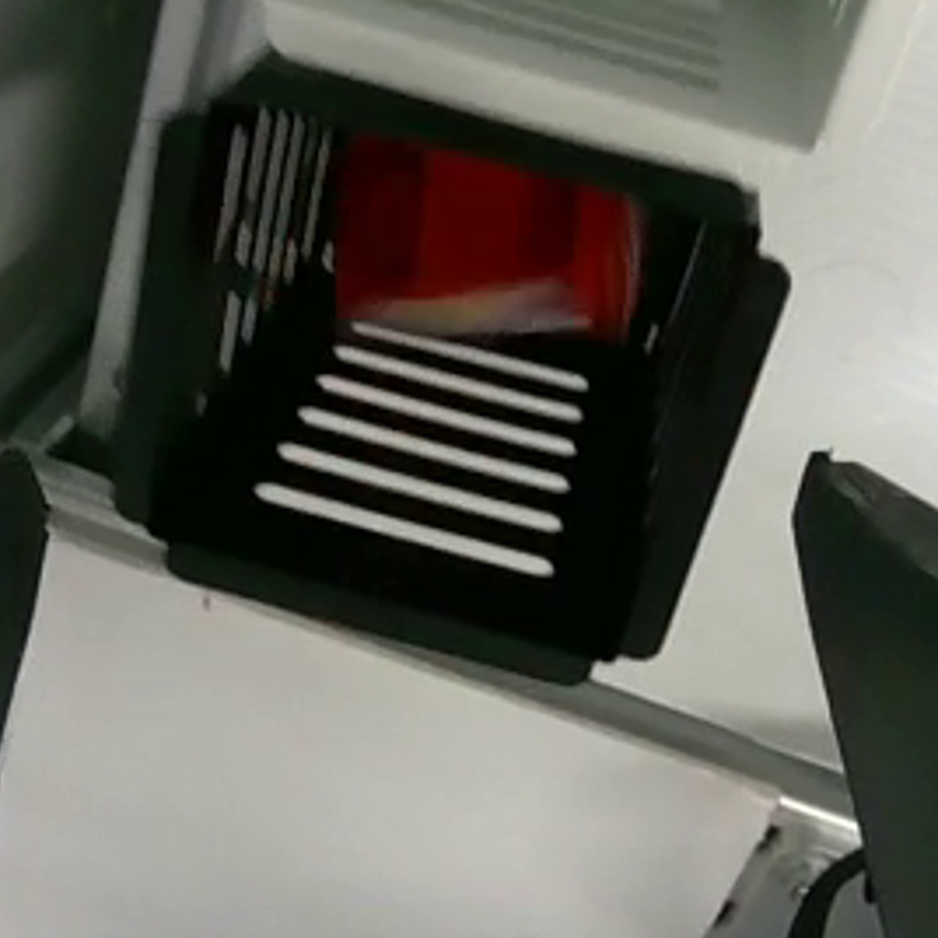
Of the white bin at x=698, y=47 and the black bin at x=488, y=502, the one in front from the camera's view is the white bin.
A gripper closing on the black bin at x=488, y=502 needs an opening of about 8 cm.
